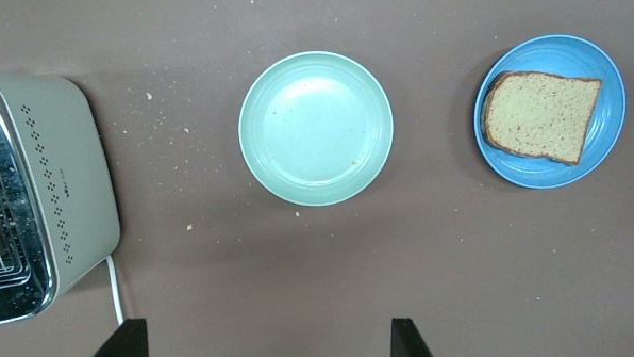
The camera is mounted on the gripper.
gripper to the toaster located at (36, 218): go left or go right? left
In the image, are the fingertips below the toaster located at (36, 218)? yes
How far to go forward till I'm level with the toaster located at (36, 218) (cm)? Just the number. 22.2
